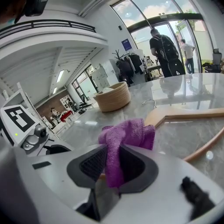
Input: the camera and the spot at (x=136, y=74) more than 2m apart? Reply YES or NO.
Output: YES
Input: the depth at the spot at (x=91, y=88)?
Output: about 4.70m
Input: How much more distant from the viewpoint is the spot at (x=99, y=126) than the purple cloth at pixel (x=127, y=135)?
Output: about 0.15m
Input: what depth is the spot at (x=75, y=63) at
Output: about 2.91m
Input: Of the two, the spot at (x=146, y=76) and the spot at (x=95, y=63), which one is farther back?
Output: the spot at (x=95, y=63)
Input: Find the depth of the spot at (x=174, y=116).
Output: about 0.13m
